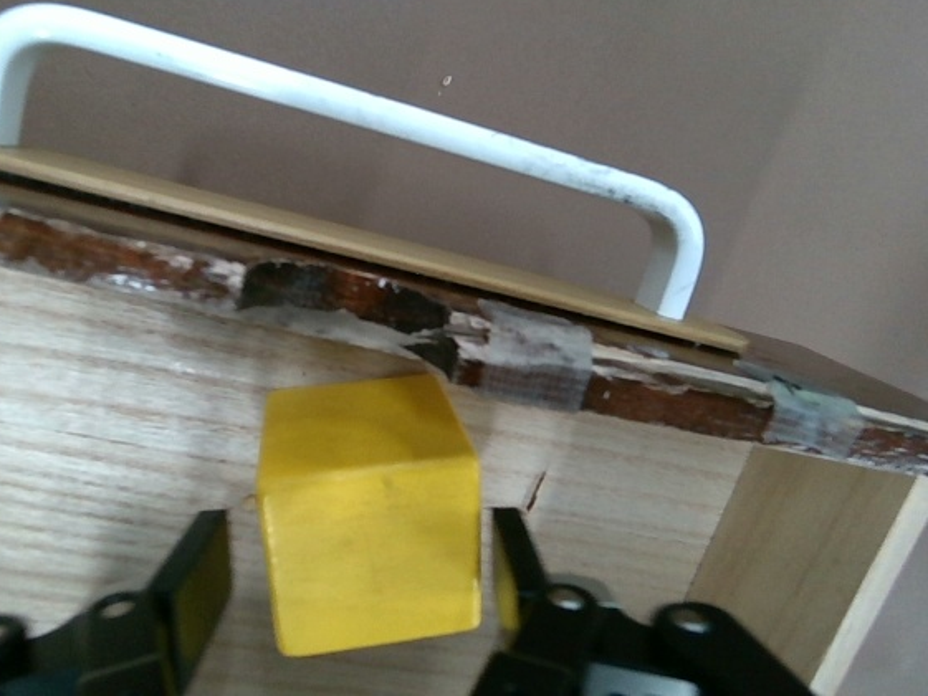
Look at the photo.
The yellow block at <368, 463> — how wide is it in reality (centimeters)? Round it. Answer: The span of the yellow block at <368, 463> from edge to edge is 5 cm.
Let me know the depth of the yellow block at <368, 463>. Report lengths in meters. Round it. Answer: The camera sees the yellow block at <368, 463> at a depth of 0.14 m.
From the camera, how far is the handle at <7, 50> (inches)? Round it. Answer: Relative to the camera, the handle at <7, 50> sits at a depth of 5 in.
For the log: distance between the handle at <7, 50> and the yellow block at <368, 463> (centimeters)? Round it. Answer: The handle at <7, 50> and the yellow block at <368, 463> are 11 cm apart.
